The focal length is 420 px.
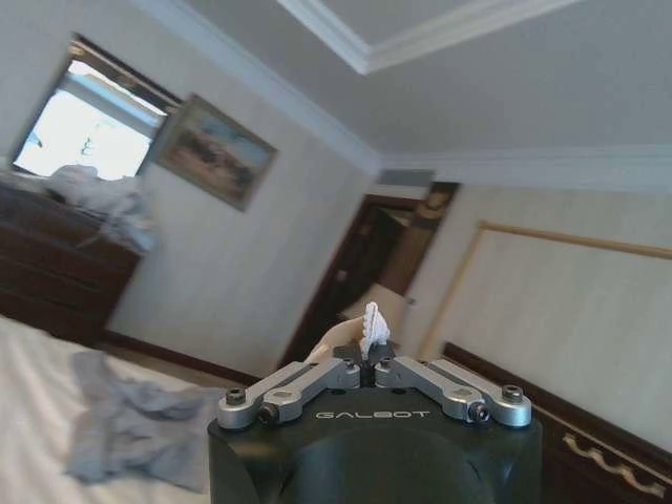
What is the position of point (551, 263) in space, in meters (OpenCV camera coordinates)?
(1.168, 0.027, 2.244)

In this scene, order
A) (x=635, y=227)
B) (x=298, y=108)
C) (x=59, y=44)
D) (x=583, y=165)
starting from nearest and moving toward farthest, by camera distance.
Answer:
1. (x=635, y=227)
2. (x=583, y=165)
3. (x=59, y=44)
4. (x=298, y=108)

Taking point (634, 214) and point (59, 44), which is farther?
point (59, 44)

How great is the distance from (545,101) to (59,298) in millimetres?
3047

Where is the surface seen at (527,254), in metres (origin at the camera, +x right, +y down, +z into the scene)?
(1.101, -0.020, 2.387)

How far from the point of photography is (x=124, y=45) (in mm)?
2897

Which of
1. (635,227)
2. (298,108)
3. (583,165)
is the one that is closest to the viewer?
(635,227)

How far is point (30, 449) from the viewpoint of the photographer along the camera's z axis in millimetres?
837

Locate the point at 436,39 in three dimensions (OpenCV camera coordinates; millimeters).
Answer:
(516, -1143, 2146)

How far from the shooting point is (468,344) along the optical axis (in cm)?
242.2

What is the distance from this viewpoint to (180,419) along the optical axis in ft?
3.674

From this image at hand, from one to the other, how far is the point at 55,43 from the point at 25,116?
20.36 inches

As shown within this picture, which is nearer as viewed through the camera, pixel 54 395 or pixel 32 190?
pixel 54 395

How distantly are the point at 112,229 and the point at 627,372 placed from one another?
9.511 ft

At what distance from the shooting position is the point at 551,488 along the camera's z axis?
177.7cm

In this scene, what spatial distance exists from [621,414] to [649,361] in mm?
251

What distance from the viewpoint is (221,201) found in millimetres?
3436

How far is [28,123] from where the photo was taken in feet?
8.833

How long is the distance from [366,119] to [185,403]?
2822 mm

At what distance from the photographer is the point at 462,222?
2901 millimetres

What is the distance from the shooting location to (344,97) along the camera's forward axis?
3.213 metres

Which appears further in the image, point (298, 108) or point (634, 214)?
point (298, 108)

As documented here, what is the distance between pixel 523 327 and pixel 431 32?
164.7 cm
